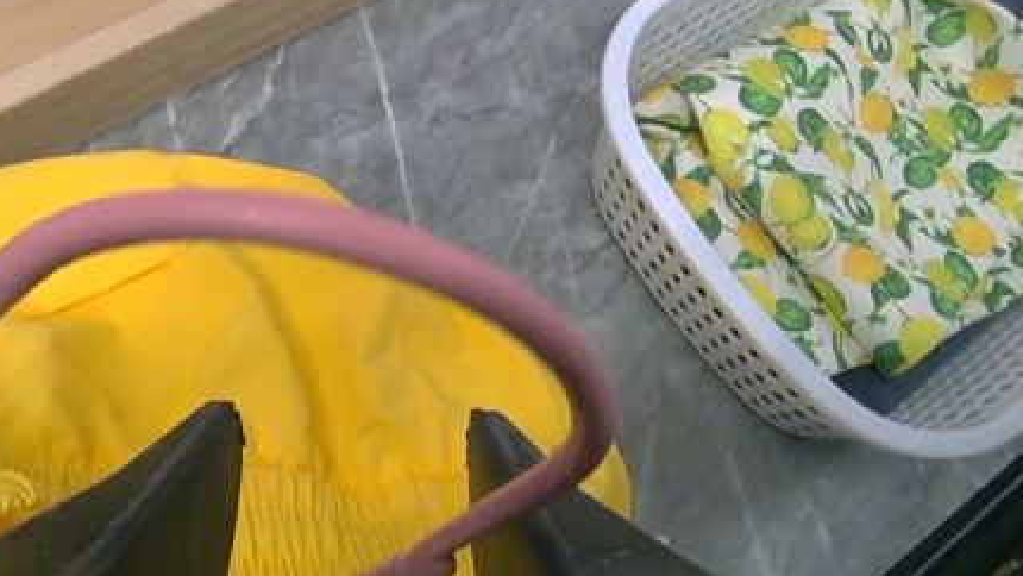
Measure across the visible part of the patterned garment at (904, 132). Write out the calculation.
Physical size ≈ 18.1 cm
Opposite edges: (827, 0), (1006, 307)
Size in pixels = sqrt((1006 - 827)^2 + (307 - 0)^2) = 355 px
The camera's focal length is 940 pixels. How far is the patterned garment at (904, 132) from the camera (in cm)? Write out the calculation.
Depth = focal length * physical size / size in pixels = 940 * 18.1 / 355 = 47.9 cm
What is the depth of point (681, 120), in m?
0.455
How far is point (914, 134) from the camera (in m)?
0.478
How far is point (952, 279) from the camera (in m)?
0.450
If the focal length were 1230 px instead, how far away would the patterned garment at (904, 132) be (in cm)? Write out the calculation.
Depth = focal length * physical size / size in pixels = 1230 * 18.1 / 355 = 62.7 cm
